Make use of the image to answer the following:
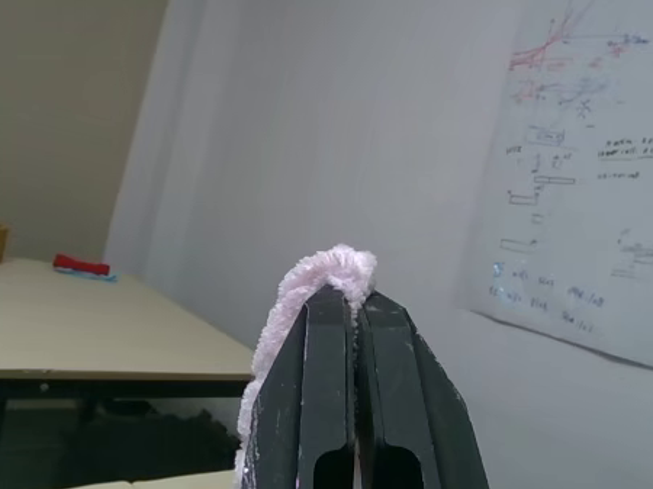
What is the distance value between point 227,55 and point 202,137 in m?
0.38

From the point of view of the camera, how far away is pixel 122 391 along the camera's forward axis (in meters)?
1.16

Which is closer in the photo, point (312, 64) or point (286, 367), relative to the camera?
point (286, 367)

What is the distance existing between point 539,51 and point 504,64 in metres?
0.10

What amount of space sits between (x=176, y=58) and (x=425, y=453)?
2737 millimetres

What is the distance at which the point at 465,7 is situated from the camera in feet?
5.47

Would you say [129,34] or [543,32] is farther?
[129,34]

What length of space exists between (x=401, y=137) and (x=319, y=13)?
0.68 meters

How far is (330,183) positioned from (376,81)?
363 mm

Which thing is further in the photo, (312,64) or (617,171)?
(312,64)

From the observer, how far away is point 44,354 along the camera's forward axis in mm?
1124

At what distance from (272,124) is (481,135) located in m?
0.94

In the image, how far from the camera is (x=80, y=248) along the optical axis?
248.1 centimetres

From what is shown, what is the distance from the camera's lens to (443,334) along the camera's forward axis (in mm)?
1553

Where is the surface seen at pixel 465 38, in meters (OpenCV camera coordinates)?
(0.393, -0.584, 1.657)

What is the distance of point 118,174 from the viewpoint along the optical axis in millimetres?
2535

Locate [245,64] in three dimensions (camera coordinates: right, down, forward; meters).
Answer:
(-0.342, -0.764, 2.423)

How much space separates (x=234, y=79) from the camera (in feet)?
8.11

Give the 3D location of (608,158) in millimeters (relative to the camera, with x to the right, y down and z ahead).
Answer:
(635, -192, 1323)

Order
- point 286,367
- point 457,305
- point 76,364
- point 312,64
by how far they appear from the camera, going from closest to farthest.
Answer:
point 286,367, point 76,364, point 457,305, point 312,64

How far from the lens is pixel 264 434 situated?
0.277 feet

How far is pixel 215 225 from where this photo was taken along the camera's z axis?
2414 mm

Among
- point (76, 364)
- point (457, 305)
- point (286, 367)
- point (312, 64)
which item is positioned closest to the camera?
point (286, 367)
